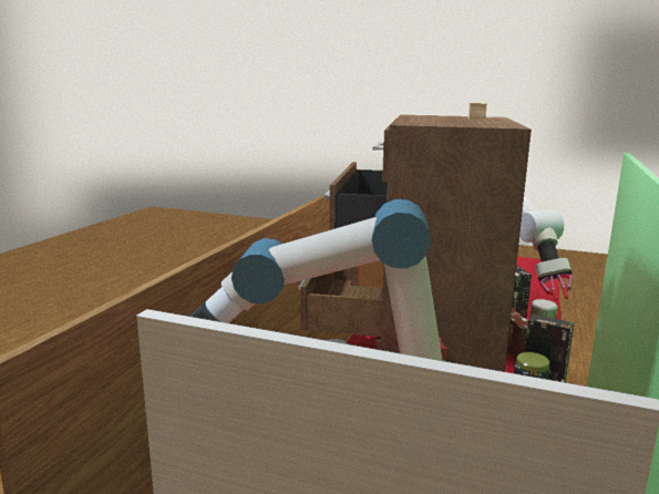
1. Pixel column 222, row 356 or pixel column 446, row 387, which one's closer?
pixel column 446, row 387
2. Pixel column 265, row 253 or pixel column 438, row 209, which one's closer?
pixel column 265, row 253
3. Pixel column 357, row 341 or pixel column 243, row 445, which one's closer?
pixel column 243, row 445
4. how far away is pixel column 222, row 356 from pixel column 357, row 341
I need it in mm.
890
